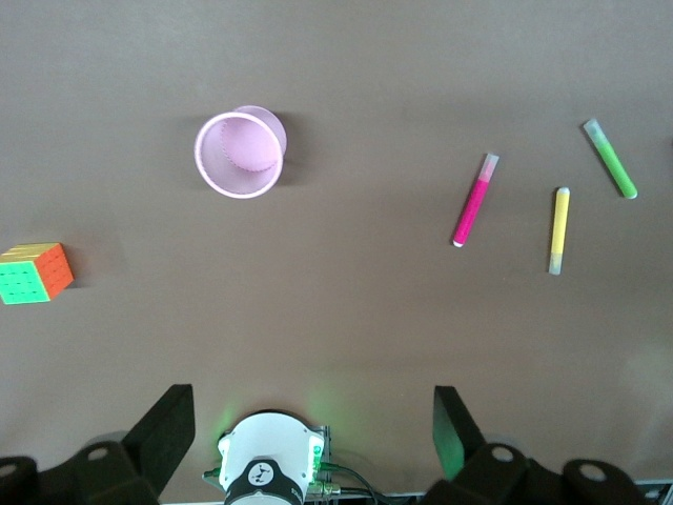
If I'm looking through this camera, how far away is the colour cube? In metres, please. Answer "unknown" if you can't see it. 0.512
is there a pink cup here
Return a boolean. true
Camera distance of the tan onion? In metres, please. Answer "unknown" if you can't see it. unknown
Judging from the image, how far is pixel (424,357) from pixel (73,483)? In metres, please. 0.620
Give the pixel coordinates of the pink marker. Answer "unknown" if you can't see it. (473,200)
